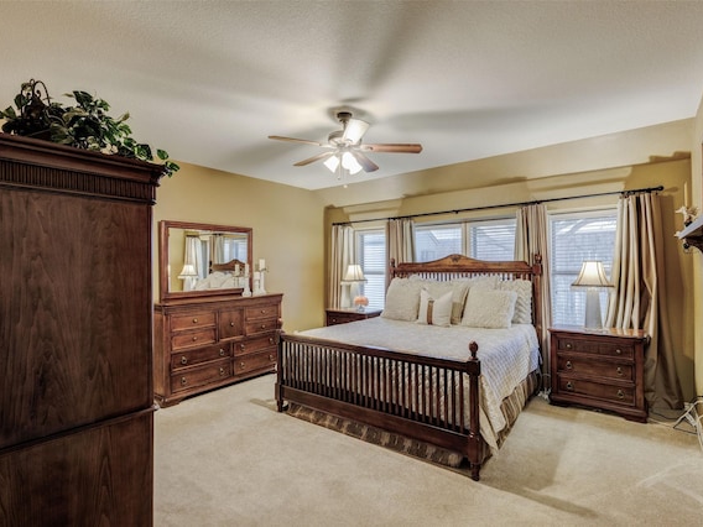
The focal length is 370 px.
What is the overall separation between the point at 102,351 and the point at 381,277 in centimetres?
506

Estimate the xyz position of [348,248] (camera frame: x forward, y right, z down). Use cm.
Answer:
(607, -4, -25)

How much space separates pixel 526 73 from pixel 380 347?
226 centimetres

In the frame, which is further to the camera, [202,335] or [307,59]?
[202,335]

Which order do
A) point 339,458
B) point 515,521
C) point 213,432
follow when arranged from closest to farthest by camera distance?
point 515,521, point 339,458, point 213,432

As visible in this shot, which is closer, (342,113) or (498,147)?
(342,113)

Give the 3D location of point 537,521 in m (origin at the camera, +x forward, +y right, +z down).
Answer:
(2.00, 1.02, 1.41)

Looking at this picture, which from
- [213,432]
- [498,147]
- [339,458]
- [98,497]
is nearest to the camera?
[98,497]

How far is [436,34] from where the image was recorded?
2.07m

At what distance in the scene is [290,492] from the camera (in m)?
2.36

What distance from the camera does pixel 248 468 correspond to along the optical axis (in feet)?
8.72

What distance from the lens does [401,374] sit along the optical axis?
2823mm

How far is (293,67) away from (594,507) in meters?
3.23

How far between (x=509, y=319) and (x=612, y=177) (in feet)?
6.02

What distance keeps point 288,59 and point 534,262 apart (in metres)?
3.32

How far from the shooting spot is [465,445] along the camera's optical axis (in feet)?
8.12

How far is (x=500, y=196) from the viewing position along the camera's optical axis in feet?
14.8

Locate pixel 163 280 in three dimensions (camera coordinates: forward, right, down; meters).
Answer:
(4.40, -2.14, 0.19)

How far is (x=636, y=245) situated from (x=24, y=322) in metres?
4.40

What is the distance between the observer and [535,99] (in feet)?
9.33

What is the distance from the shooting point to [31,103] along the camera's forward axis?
1.10 meters

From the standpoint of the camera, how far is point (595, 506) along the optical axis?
6.89 ft

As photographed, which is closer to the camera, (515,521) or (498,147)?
(515,521)
